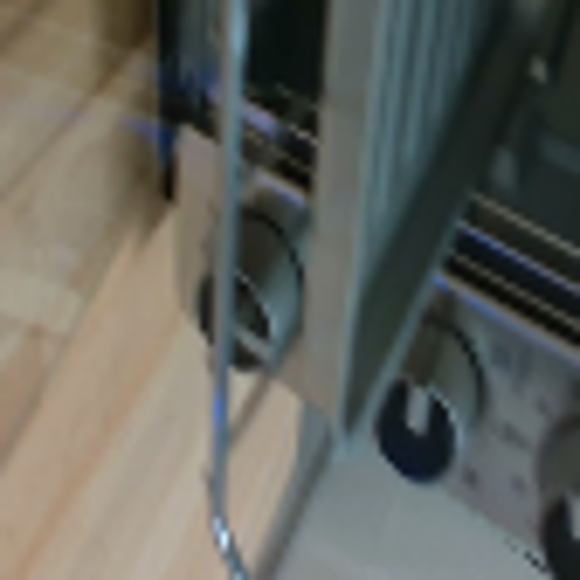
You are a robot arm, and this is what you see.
1. How far away does pixel <569, 576> sit from the point where this was shot? Measure in cm. Reply in plain English.
The range from the camera to pixel <569, 576> is 28.0 centimeters.
2. what depth is pixel <521, 403> at
Measure in cm. Reply in plain English.
Measured from the camera, pixel <521, 403> is 28.9 centimeters away.
3. Is distance camera to pixel <466, 369> smaller than 40 centimeters?
yes
